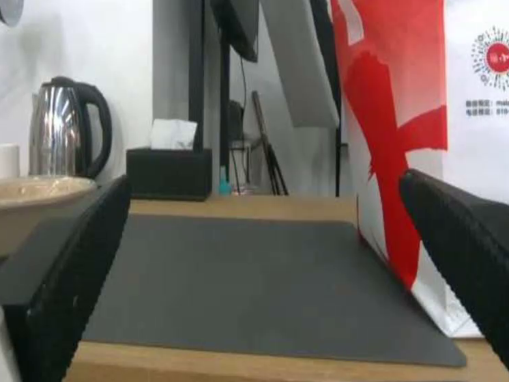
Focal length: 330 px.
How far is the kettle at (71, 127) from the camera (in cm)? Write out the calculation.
Physical size ≈ 19.7 cm
Endpoints: (30, 125), (111, 129)
Size in pixels = √((111 − 30)² + (129 − 125)²) = 81 px
Depth = focal length × physical size / size in pixels = 330 × 19.7 / 81 = 80.3 cm
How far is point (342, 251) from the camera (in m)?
0.502
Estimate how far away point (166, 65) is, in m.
1.017
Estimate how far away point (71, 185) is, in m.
0.549
